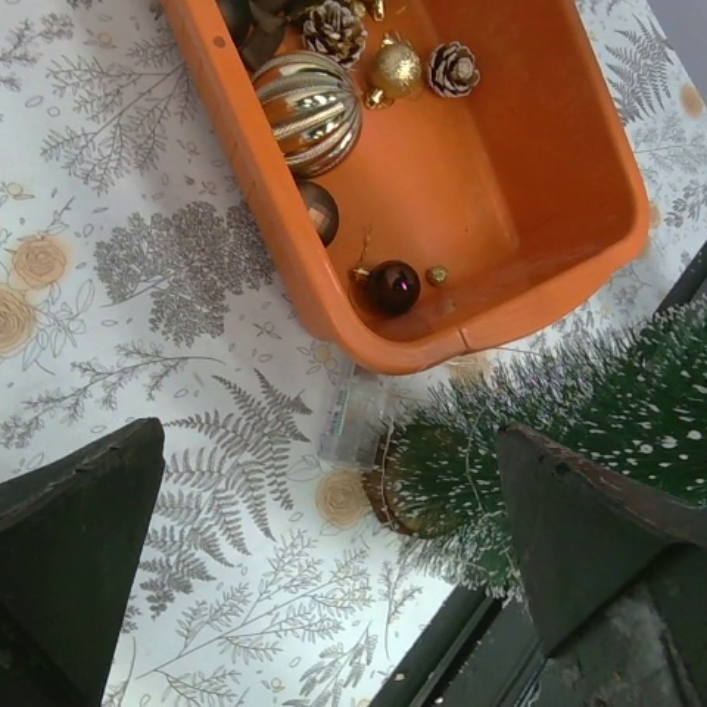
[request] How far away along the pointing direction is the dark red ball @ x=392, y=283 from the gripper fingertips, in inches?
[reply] That'd be 8.2 in.
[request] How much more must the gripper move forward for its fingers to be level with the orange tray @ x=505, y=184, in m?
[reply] 0.336 m.
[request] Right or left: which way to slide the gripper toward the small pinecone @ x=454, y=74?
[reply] For the small pinecone @ x=454, y=74, it's right.
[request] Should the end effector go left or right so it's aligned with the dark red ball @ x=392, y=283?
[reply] That's right.
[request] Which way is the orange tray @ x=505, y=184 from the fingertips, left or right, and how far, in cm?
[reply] Looks like 14.2 cm right.
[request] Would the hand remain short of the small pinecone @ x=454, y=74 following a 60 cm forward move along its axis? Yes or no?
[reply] No.
